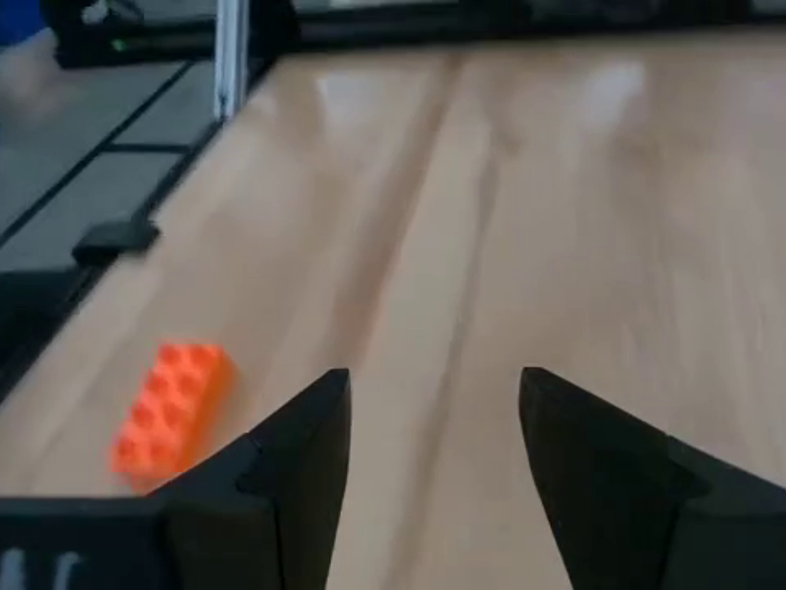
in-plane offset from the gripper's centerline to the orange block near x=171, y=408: left 102 millimetres, then down 69 millimetres
